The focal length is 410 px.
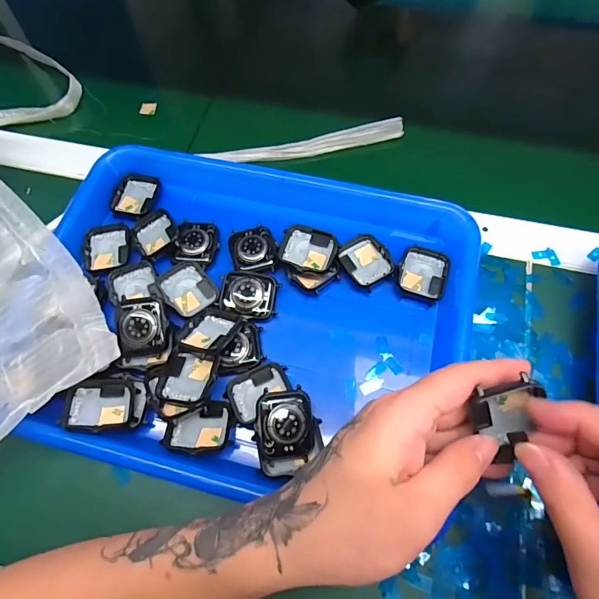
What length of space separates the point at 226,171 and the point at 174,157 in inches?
1.83

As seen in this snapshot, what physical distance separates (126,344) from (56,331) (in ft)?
0.15

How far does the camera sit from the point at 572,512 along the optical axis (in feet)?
0.58

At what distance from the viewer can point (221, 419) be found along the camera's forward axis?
28.9 cm

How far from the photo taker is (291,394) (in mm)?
279

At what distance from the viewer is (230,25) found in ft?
6.96

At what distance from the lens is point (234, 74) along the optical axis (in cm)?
226.0

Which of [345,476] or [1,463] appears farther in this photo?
[1,463]

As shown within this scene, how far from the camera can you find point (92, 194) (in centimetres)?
34.7

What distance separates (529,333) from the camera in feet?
1.03

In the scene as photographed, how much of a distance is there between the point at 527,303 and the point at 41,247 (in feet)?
1.21

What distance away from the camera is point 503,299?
327mm

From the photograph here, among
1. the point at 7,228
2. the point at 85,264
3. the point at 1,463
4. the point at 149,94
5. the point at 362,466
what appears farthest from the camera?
the point at 149,94

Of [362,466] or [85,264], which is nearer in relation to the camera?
[362,466]

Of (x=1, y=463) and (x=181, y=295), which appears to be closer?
(x=1, y=463)

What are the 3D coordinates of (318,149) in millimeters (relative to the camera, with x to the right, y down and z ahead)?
(19, -145, 396)

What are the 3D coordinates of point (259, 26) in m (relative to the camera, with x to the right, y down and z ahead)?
(-0.206, -1.411, 2.109)

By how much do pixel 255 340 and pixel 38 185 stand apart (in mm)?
276

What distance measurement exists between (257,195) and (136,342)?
6.92 inches

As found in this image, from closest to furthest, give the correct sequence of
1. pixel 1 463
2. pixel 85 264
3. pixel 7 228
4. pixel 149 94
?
pixel 1 463
pixel 7 228
pixel 85 264
pixel 149 94

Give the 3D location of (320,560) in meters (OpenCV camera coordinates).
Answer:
(0.009, 0.110, 0.172)

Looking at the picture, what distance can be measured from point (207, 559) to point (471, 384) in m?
0.15

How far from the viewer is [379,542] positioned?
0.17 meters
